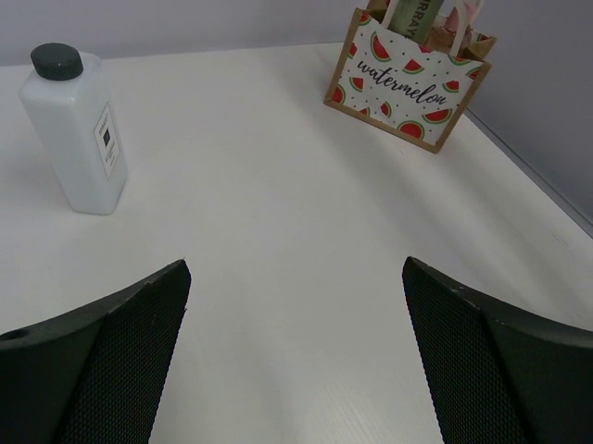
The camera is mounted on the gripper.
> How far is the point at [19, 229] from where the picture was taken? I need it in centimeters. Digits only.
37.0
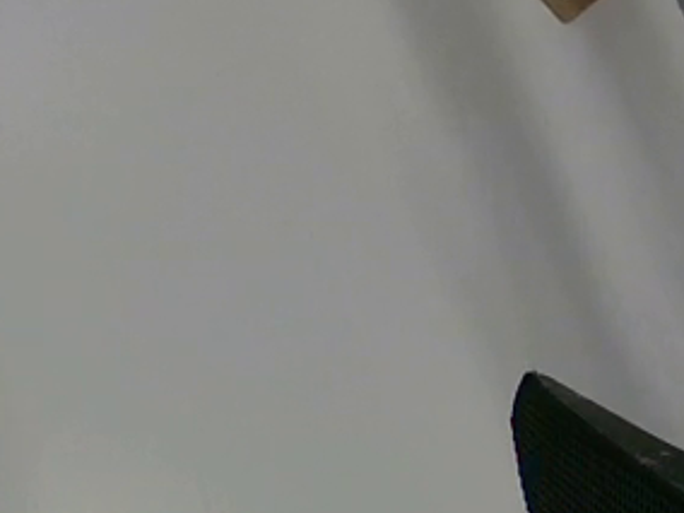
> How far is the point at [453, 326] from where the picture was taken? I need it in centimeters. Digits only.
45.8
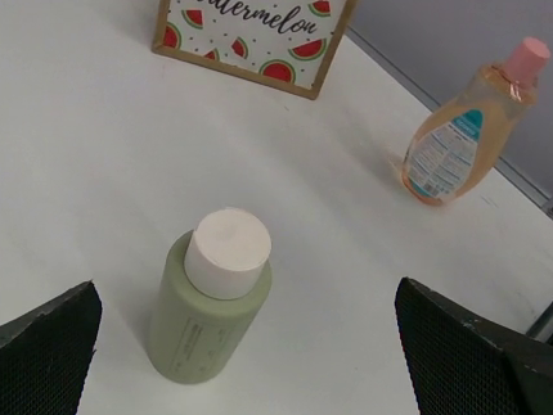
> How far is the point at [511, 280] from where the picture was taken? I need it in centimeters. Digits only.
53.2
